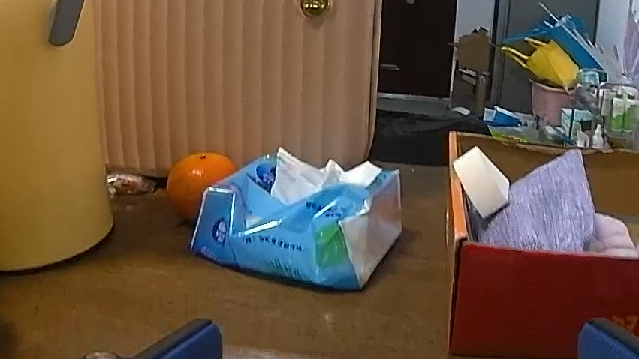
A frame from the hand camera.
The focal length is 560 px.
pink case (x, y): <233, 53>
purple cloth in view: yes
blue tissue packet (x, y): <300, 218>
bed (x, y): no bed in view
